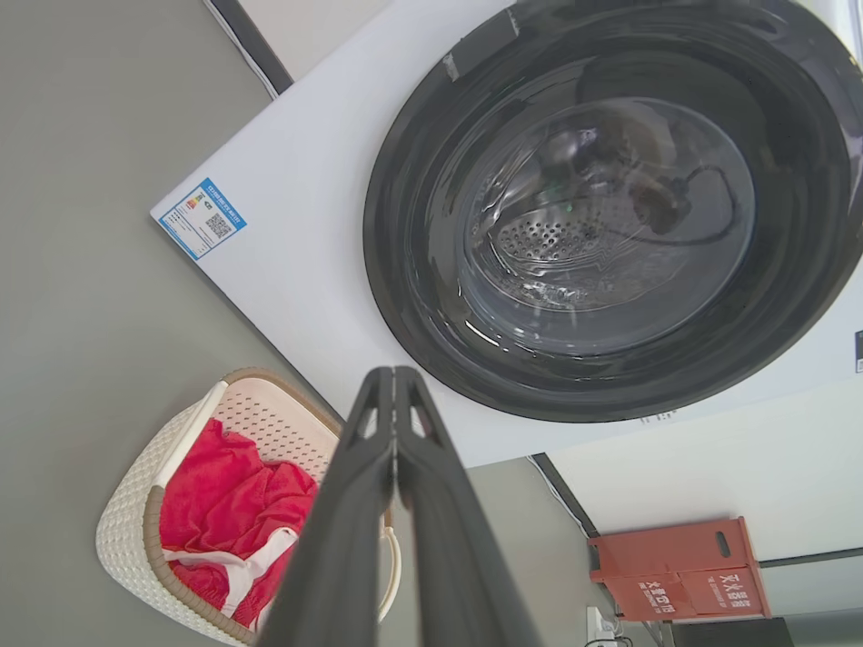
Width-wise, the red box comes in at 33 cm.
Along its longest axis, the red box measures 48 cm.
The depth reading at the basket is 36 cm.
